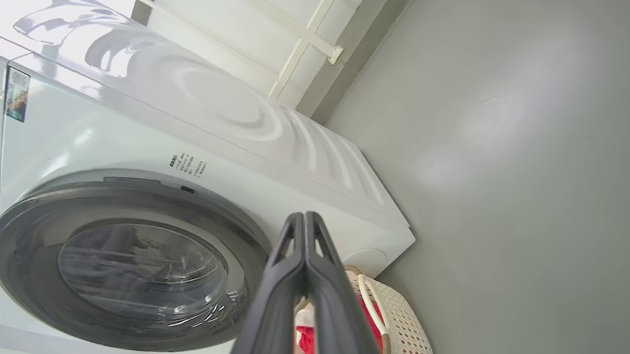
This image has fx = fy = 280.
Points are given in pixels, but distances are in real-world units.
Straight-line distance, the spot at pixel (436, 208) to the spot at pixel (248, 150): 44.6 cm.
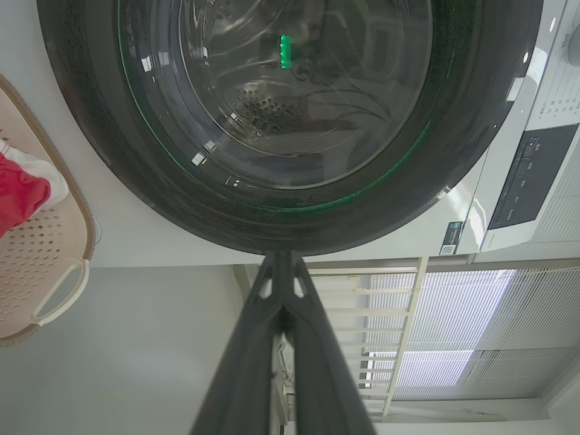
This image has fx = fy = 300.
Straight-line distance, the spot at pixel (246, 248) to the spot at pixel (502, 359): 268.2 cm.
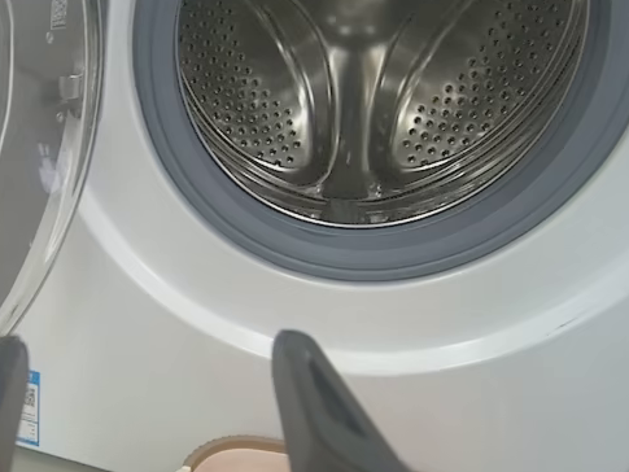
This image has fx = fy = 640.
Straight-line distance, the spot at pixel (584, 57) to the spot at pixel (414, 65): 35.9 cm.
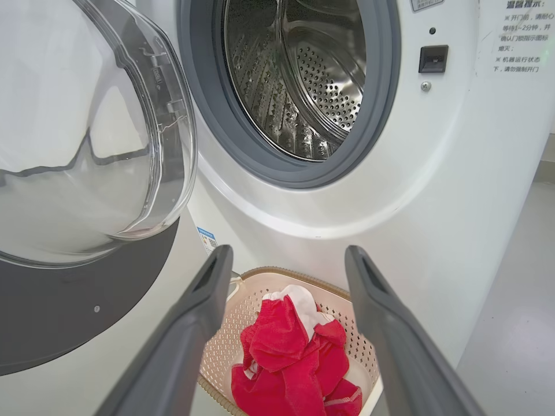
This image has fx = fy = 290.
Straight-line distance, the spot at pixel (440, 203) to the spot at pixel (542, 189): 85.9 cm.
